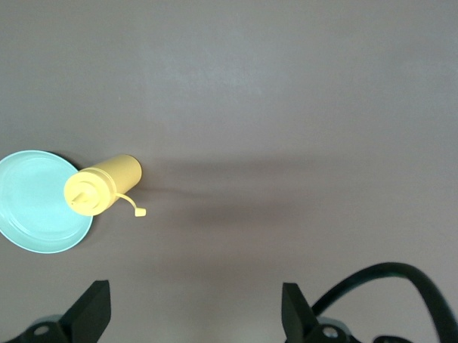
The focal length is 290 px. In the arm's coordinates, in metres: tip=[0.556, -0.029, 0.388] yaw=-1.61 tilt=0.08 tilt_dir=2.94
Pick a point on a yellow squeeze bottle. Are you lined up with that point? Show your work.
Yellow squeeze bottle: at (91, 190)
Going straight down, the gripper lands at: (212, 173)
Gap right in the picture ~ -0.154 m
Gap up in the picture ~ 0.008 m, after correcting for the viewing angle (in raw pixels, the point is below the landing spot)
Picture right, in the arm's axes = (cos(yaw), sin(yaw)) = (cos(-1.61), sin(-1.61)) = (-0.039, -0.999)
Picture up, in the arm's axes = (-sin(yaw), cos(yaw)) = (0.999, -0.039)
Move = gap right * picture right + gap up * picture up = -0.154 * (-0.039, -0.999) + 0.008 * (0.999, -0.039) = (0.014, 0.154) m
Goal = tip + move = (0.556, -0.029) + (0.014, 0.154) = (0.570, 0.125) m
Distance to move = sqrt(0.014**2 + 0.154**2) = 0.155 m
Lined up (within 0.02 m)? 0.155 >= 0.02, so no
